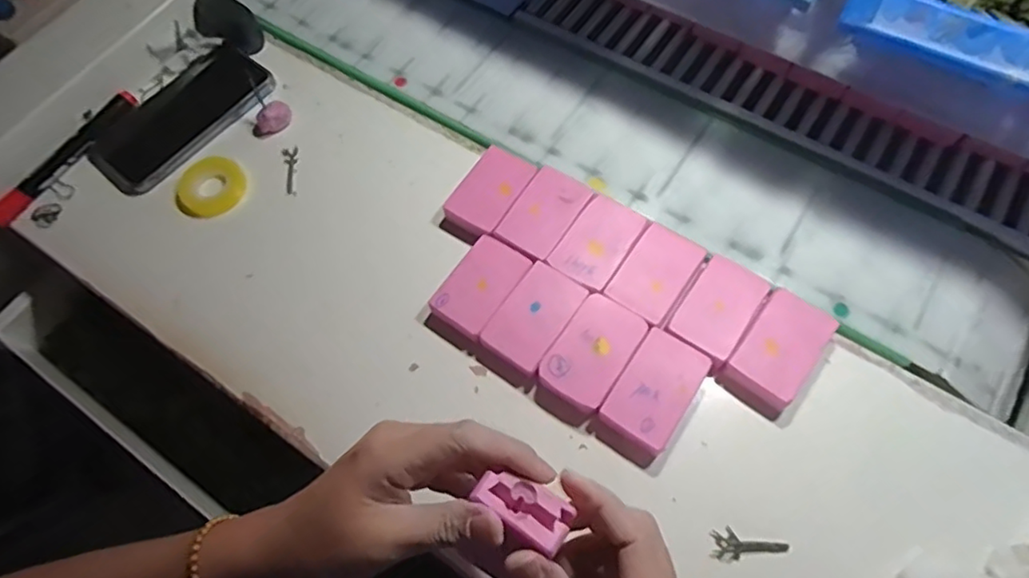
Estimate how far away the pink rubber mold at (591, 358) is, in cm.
40.3
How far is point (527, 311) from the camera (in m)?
0.41
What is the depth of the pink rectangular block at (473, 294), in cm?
42.9
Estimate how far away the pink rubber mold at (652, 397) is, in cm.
39.1
